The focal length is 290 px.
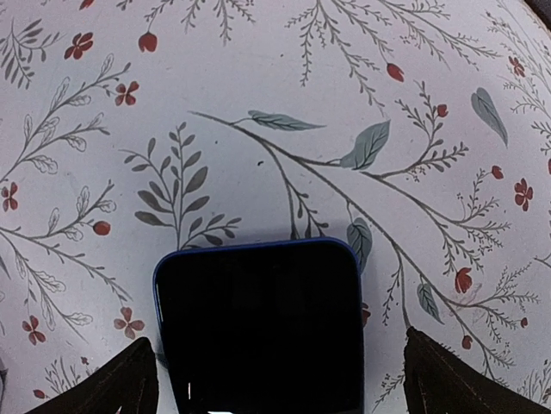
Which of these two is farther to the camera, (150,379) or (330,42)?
(330,42)

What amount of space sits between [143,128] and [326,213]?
78 mm

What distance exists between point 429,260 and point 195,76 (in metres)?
0.121

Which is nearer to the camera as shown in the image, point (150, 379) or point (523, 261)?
point (150, 379)

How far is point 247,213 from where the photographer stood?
0.105 m

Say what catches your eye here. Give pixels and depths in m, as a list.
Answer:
- blue-edged phone (258, 336): 0.095 m

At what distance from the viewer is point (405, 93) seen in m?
0.114

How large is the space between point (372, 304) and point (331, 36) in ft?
0.373

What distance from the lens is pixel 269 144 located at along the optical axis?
0.353ft

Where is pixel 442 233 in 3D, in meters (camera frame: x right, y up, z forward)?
(0.070, -0.012, 0.110)

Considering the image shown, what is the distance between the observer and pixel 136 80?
0.348 feet

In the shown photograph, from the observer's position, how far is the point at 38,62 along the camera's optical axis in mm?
103

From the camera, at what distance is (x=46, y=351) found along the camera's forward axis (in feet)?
0.305

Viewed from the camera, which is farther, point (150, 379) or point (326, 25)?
point (326, 25)

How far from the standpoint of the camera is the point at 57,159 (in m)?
0.101

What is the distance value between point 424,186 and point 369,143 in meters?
0.029

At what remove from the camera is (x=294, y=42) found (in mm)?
112

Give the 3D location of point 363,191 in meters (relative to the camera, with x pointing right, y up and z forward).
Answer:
(0.033, 0.005, 0.108)
